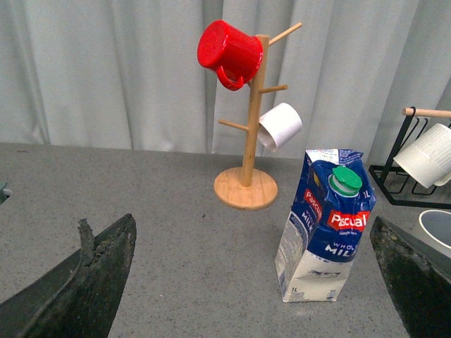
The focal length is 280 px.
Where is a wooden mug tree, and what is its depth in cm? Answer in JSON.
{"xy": [243, 186], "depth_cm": 57.3}
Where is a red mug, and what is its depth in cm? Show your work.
Pixel: (232, 53)
Edges: (199, 42), (257, 70)
Span in the image = √((257 − 199)² + (70 − 42)²) = 64 px
Physical span ≈ 9.4 cm
Depth = focal length × physical span / span in the image = 280 × 9.4 / 64 = 41.1 cm
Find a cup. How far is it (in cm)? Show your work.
Pixel: (280, 123)
Edges: (260, 141), (295, 110)
Span in the image = √((295 − 260)² + (141 − 110)²) = 47 px
Physical span ≈ 8.7 cm
Depth = focal length × physical span / span in the image = 280 × 8.7 / 47 = 51.8 cm
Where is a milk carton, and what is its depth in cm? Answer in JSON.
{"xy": [334, 202], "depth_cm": 27.1}
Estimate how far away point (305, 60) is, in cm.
56.5
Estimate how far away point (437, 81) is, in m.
0.61
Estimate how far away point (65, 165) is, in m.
0.62
